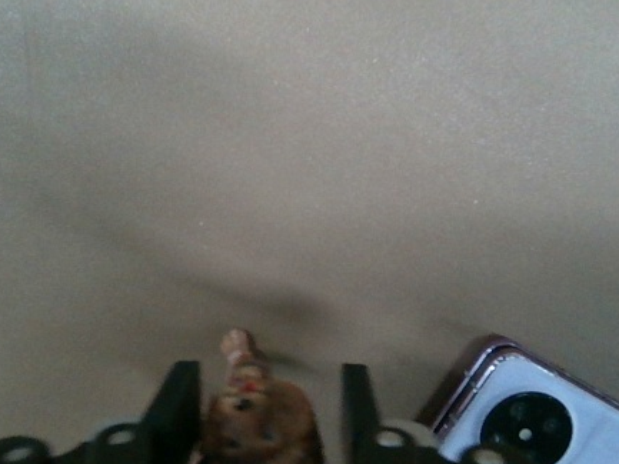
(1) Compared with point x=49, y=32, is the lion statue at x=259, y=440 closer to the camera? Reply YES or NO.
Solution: YES.
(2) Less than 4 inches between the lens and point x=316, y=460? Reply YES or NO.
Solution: NO.
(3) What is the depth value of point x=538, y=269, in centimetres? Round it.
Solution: Approximately 19 centimetres.
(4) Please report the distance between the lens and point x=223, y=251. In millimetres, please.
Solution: 182 millimetres from the camera.
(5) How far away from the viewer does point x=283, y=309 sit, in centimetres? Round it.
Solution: Point x=283, y=309 sits about 19 centimetres away.
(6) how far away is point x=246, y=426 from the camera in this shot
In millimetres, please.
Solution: I'd say 142 millimetres.
